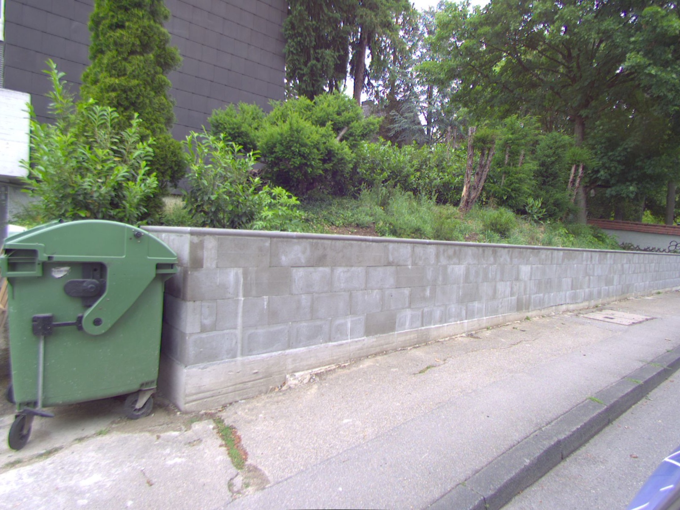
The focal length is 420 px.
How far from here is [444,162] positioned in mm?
11638

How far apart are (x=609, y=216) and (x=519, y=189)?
1710cm

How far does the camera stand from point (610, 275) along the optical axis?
31.8ft

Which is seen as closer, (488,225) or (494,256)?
(494,256)

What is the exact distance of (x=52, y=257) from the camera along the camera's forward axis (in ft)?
8.68

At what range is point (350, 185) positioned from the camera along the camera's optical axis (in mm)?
8564

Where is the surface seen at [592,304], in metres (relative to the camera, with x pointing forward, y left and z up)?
(8.97, -5.36, -1.00)

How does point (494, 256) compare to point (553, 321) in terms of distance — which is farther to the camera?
point (553, 321)

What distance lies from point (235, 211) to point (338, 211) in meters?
2.35

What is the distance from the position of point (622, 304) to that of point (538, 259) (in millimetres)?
3663

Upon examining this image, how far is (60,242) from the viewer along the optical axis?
2.67 m

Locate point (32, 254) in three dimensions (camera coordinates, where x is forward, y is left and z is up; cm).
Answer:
(263, 192, 0)

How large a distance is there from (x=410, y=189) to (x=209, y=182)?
5773 millimetres

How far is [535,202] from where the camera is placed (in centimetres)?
1295

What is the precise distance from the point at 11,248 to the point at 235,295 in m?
1.54

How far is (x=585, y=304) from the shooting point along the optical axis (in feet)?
28.7

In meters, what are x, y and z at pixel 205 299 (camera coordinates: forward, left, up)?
(3.39, 1.08, -0.34)

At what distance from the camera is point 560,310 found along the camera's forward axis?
7.92 metres

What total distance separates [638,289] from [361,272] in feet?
33.8

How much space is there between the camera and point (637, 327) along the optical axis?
693 cm

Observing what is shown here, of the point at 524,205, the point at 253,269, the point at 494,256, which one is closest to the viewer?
the point at 253,269

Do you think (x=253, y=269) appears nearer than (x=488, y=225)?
Yes

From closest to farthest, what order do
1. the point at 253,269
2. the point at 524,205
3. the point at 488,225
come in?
the point at 253,269 → the point at 488,225 → the point at 524,205
